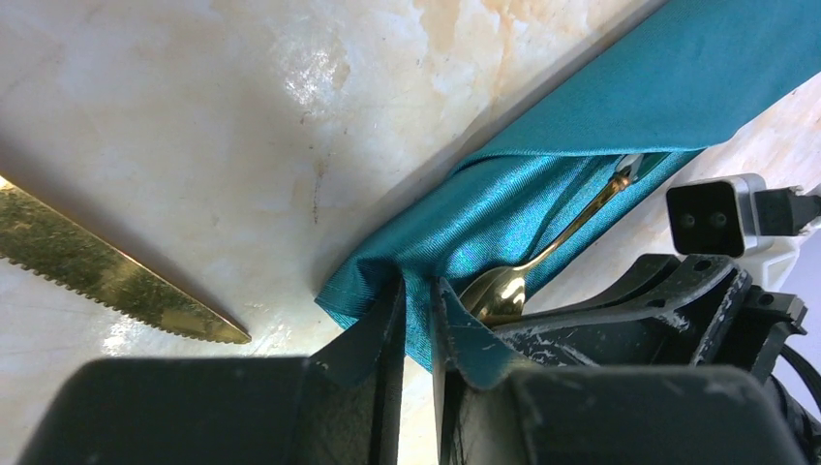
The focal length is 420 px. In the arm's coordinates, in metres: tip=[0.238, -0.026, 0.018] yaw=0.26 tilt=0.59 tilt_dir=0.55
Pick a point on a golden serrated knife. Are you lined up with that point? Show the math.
Golden serrated knife: pixel (46, 244)
Where the gripper would land: (404, 271)
Offset right in the image ~ -0.084 m
Offset up in the image ~ 0.057 m
Image right, in the arm's axes = (cos(yaw), sin(yaw)) = (cos(0.26), sin(0.26)) = (0.966, 0.257)
Image up, in the arm's axes = (-sin(yaw), cos(yaw)) = (-0.257, 0.966)
Move = offset right * image right + offset up * image up = -0.084 * (0.966, 0.257) + 0.057 * (-0.257, 0.966) = (-0.096, 0.033) m
Goal = tip + move = (0.238, -0.026) + (-0.096, 0.033) = (0.142, 0.007) m
Length of the move = sqrt((-0.096)**2 + 0.033**2) = 0.102 m
Lined up (within 0.02 m)? 0.102 >= 0.02, so no
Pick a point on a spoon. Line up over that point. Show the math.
Spoon: pixel (494, 295)
Where the gripper would land: (404, 271)
Offset right in the image ~ 0.027 m
Offset up in the image ~ -0.009 m
Image right, in the arm's axes = (cos(yaw), sin(yaw)) = (cos(0.26), sin(0.26)) = (0.966, 0.257)
Image up, in the arm's axes = (-sin(yaw), cos(yaw)) = (-0.257, 0.966)
Move = offset right * image right + offset up * image up = 0.027 * (0.966, 0.257) + (-0.009) * (-0.257, 0.966) = (0.028, -0.002) m
Goal = tip + move = (0.238, -0.026) + (0.028, -0.002) = (0.266, -0.028) m
Length of the move = sqrt(0.028**2 + (-0.002)**2) = 0.028 m
Lined up before the move (within 0.02 m)? 0.028 >= 0.02, so no
